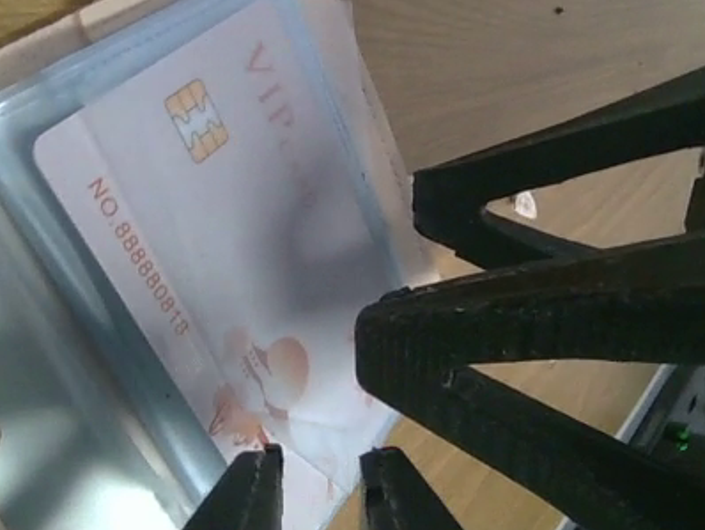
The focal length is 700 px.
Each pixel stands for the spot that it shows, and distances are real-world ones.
[INFO] straight-line distance the spot at (x=661, y=140) to the spot at (x=278, y=169): 74 mm
[INFO] depth margin the spot at (x=661, y=140) over the spot at (x=199, y=341): 23 mm
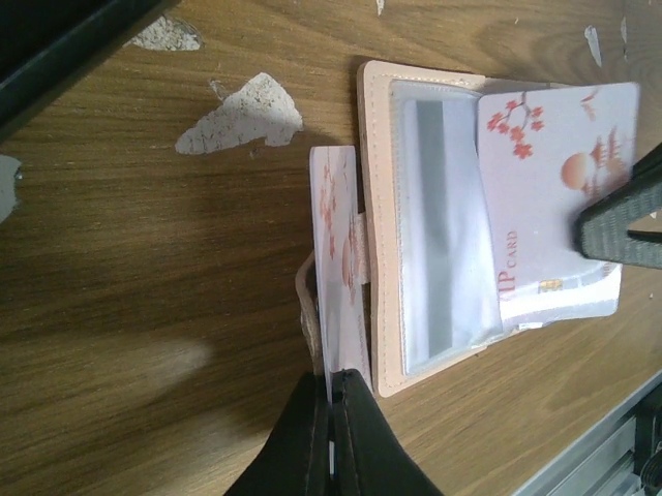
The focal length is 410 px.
[INFO] straight-line distance the spot at (x=615, y=132) to the spot at (x=217, y=70): 133 mm
